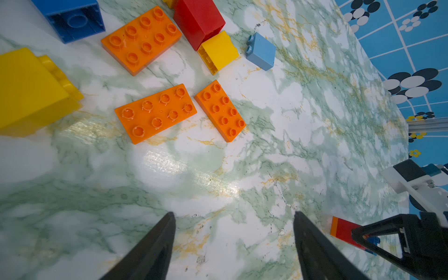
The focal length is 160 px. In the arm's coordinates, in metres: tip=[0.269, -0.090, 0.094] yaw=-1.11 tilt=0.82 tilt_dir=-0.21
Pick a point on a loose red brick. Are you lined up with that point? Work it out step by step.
Loose red brick: at (198, 20)
Spot straight below the gripper: (187, 192)
Offset right in the picture ~ -0.007 m (measured in the arm's xy plane; from this camera angle, the point appears right of the landing spot)
Offset up in the picture ~ 0.159 m
Picture right, in the arm's axes = (cos(yaw), sin(yaw)) = (cos(-1.11), sin(-1.11)) = (0.445, -0.896)
Picture up, in the arm's axes = (-sin(yaw), cos(yaw)) = (0.896, 0.445)
Move = offset right * picture right + offset up * picture up = -0.007 * (0.445, -0.896) + 0.159 * (0.896, 0.445) = (0.139, 0.077) m
Goal = tip + move = (0.269, -0.090) + (0.139, 0.077) = (0.408, -0.013) m
Distance to move = sqrt(0.139**2 + 0.077**2) = 0.159 m
Lined up (within 0.02 m)? 0.159 >= 0.02, so no
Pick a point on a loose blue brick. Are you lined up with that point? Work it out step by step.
Loose blue brick: at (73, 19)
Spot straight below the gripper: (187, 192)
Offset right in the picture ~ -0.097 m
Offset up in the picture ~ 0.130 m
Picture right, in the arm's axes = (cos(yaw), sin(yaw)) = (cos(-1.11), sin(-1.11)) = (0.445, -0.896)
Picture up, in the arm's axes = (-sin(yaw), cos(yaw)) = (0.896, 0.445)
Move = offset right * picture right + offset up * picture up = -0.097 * (0.445, -0.896) + 0.130 * (0.896, 0.445) = (0.073, 0.145) m
Goal = tip + move = (0.269, -0.090) + (0.073, 0.145) = (0.342, 0.055) m
Distance to move = sqrt(0.073**2 + 0.145**2) = 0.162 m
Lined up (within 0.02 m)? 0.162 >= 0.02, so no
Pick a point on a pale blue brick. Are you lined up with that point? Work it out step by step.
Pale blue brick: at (260, 50)
Spot straight below the gripper: (187, 192)
Offset right in the picture ~ 0.088 m
Offset up in the picture ~ 0.170 m
Picture right, in the arm's axes = (cos(yaw), sin(yaw)) = (cos(-1.11), sin(-1.11)) = (0.445, -0.896)
Picture up, in the arm's axes = (-sin(yaw), cos(yaw)) = (0.896, 0.445)
Move = offset right * picture right + offset up * picture up = 0.088 * (0.445, -0.896) + 0.170 * (0.896, 0.445) = (0.191, -0.003) m
Goal = tip + move = (0.269, -0.090) + (0.191, -0.003) = (0.460, -0.093) m
Distance to move = sqrt(0.191**2 + (-0.003)**2) = 0.191 m
Lined up (within 0.02 m)? 0.191 >= 0.02, so no
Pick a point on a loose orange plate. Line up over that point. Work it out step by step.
Loose orange plate: at (155, 113)
Spot straight below the gripper: (187, 192)
Offset right in the picture ~ -0.036 m
Offset up in the picture ~ 0.073 m
Picture right, in the arm's axes = (cos(yaw), sin(yaw)) = (cos(-1.11), sin(-1.11)) = (0.445, -0.896)
Picture up, in the arm's axes = (-sin(yaw), cos(yaw)) = (0.896, 0.445)
Move = offset right * picture right + offset up * picture up = -0.036 * (0.445, -0.896) + 0.073 * (0.896, 0.445) = (0.049, 0.065) m
Goal = tip + move = (0.269, -0.090) + (0.049, 0.065) = (0.318, -0.025) m
Distance to move = sqrt(0.049**2 + 0.065**2) = 0.081 m
Lined up before the move (within 0.02 m)? 0.081 >= 0.02, so no
